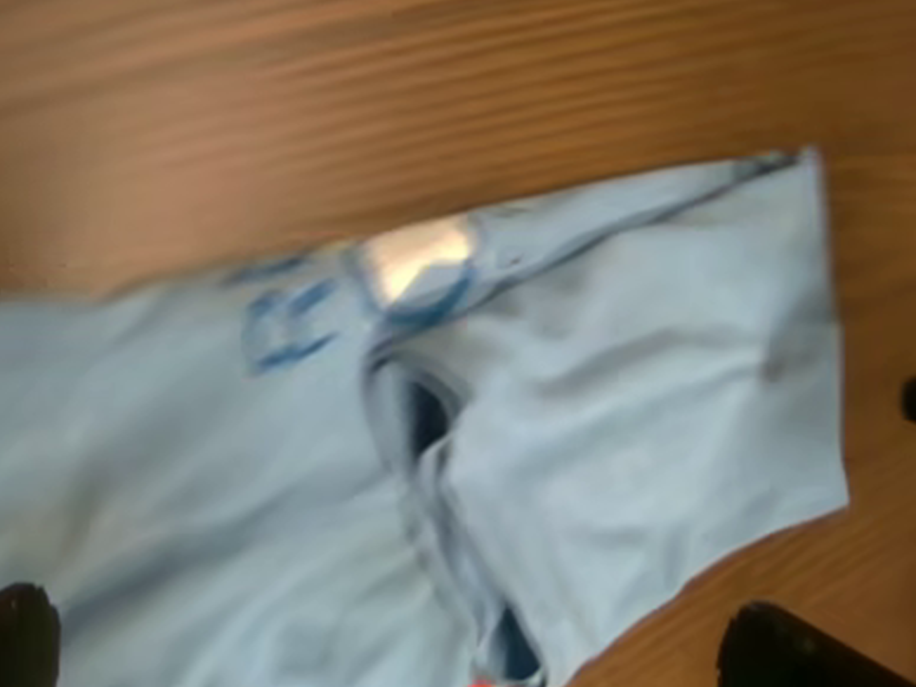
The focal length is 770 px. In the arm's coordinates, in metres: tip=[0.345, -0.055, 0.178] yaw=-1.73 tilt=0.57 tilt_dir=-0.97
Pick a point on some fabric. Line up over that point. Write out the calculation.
Fabric: pixel (352, 468)
Spot straight below the gripper: (167, 422)
Error right in the image ≈ 0.071 m
Error up in the image ≈ -0.023 m
Image right, in the arm's axes = (cos(yaw), sin(yaw)) = (cos(-1.73), sin(-1.73)) = (-0.159, -0.987)
Image up, in the arm's axes = (-sin(yaw), cos(yaw)) = (0.987, -0.159)
Move = error right * image right + error up * image up = 0.071 * (-0.159, -0.987) + (-0.023) * (0.987, -0.159) = (-0.034, -0.066) m
New position = tip + move = (0.345, -0.055) + (-0.034, -0.066) = (0.311, -0.121) m
Distance to move = sqrt((-0.034)^2 + (-0.066)^2) = 0.074 m
Lined up before the move (within 0.02 m)? 0.074 >= 0.02, so no
